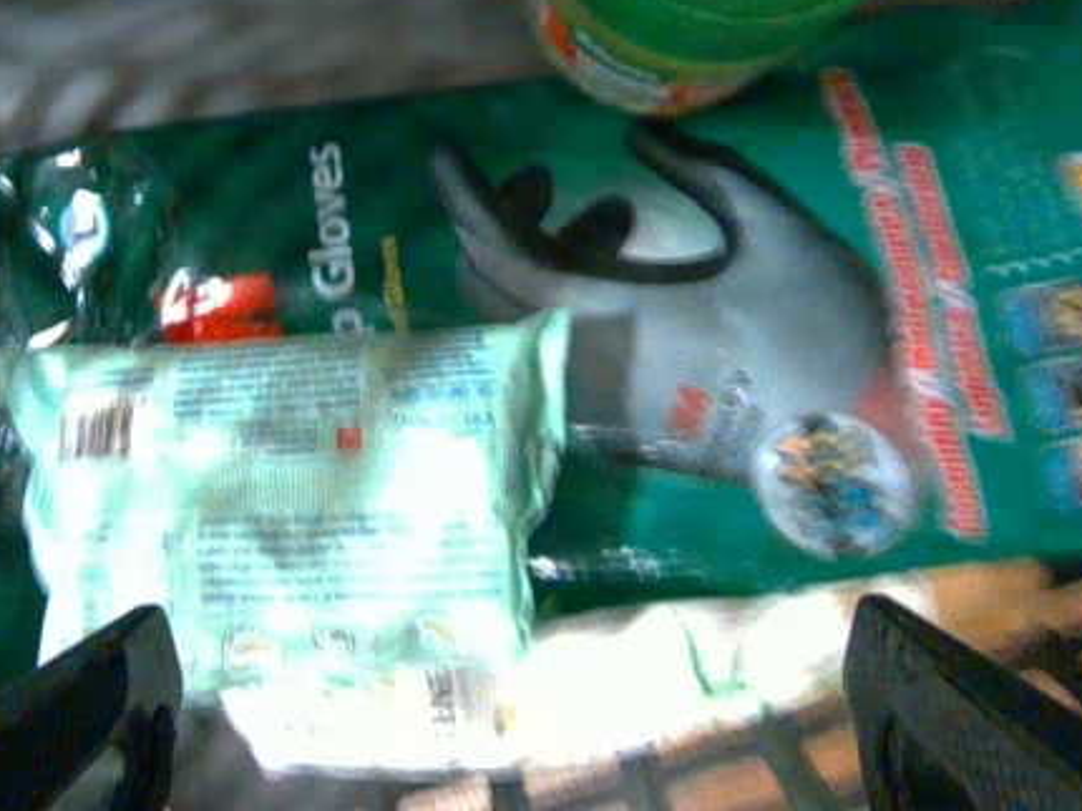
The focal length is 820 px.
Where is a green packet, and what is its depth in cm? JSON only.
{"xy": [894, 386], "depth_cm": 18.4}
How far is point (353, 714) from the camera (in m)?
0.198
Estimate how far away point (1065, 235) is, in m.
0.186
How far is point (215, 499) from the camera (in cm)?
16.2
